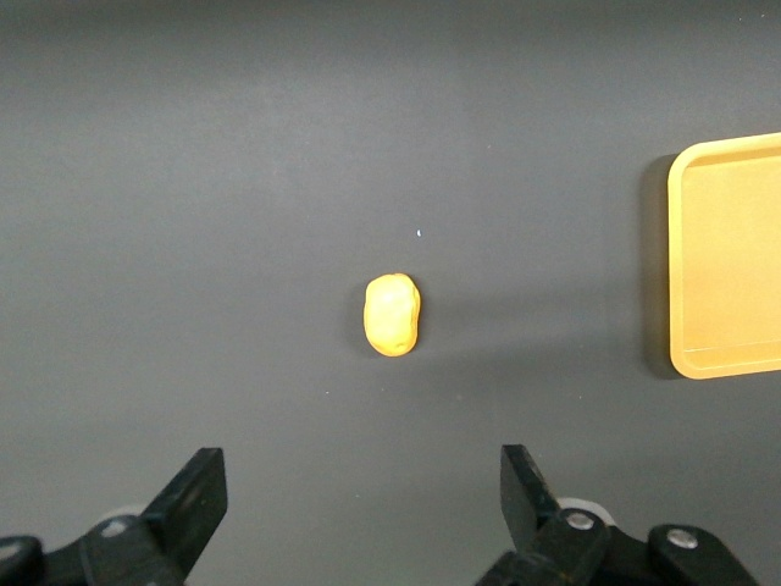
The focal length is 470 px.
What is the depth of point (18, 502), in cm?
60.3
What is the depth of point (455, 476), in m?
0.594
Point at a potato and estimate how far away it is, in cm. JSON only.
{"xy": [391, 315], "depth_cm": 50.1}
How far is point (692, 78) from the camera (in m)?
0.504
